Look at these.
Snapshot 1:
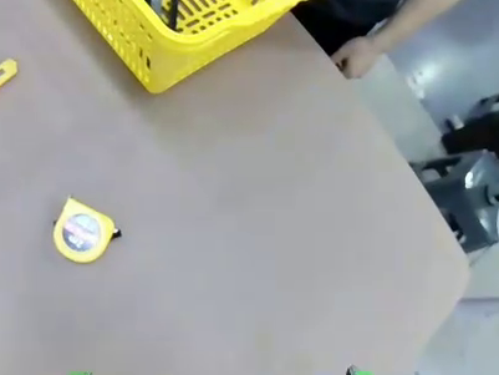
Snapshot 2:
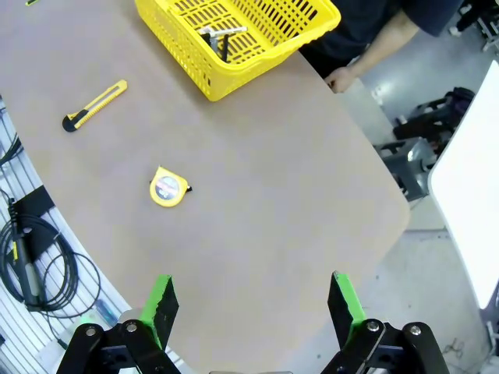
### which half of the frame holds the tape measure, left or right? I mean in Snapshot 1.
left

